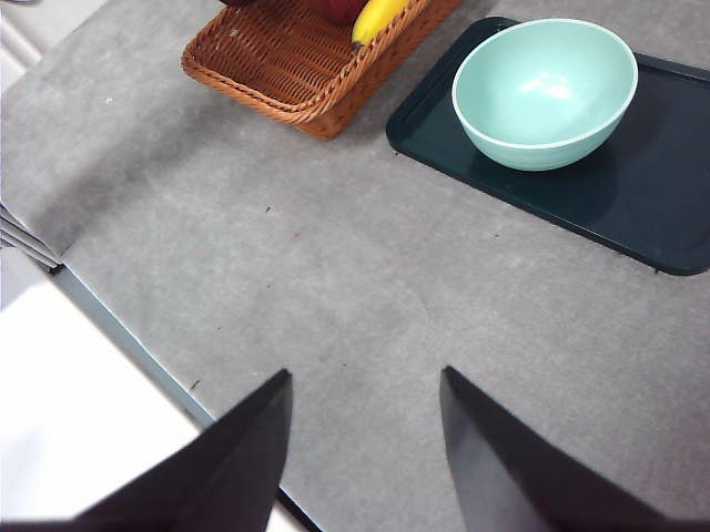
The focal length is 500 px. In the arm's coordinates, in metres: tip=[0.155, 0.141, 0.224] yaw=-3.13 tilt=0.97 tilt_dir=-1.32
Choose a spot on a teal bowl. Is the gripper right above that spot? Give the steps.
Teal bowl: at (544, 91)
Going straight down, the gripper lands at: (477, 498)
Error right in the image ~ 0.087 m
Error up in the image ~ 0.288 m
Image right, in the arm's axes = (cos(yaw), sin(yaw)) = (cos(-3.13), sin(-3.13)) = (-1.000, -0.012)
Image up, in the arm's axes = (-sin(yaw), cos(yaw)) = (0.012, -1.000)
Move = error right * image right + error up * image up = 0.087 * (-1.000, -0.012) + 0.288 * (0.012, -1.000) = (-0.084, -0.289) m
Target = tip + move = (0.155, 0.141) + (-0.084, -0.289) = (0.071, -0.148) m
Length of the move = sqrt((-0.084)**2 + (-0.289)**2) = 0.301 m
Lined up (within 0.02 m)? 0.301 >= 0.02, so no
